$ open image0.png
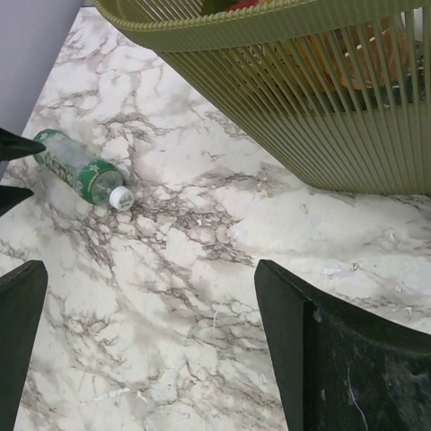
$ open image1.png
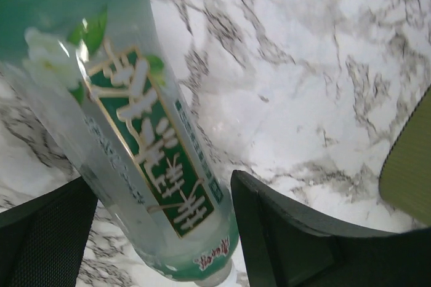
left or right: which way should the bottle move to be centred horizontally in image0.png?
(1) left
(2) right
2
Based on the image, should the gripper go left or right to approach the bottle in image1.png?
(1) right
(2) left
2
